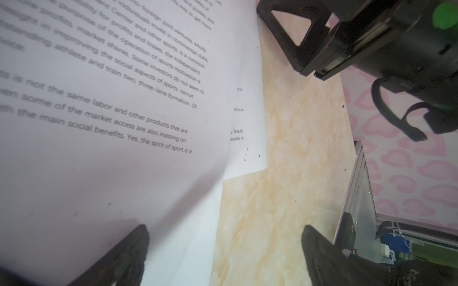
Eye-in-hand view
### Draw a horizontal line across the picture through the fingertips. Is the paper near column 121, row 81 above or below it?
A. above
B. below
A

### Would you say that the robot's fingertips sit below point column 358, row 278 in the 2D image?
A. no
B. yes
A

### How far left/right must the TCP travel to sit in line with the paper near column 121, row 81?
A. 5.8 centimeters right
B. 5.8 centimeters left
B

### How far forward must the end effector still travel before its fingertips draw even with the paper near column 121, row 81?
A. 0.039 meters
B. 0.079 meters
A

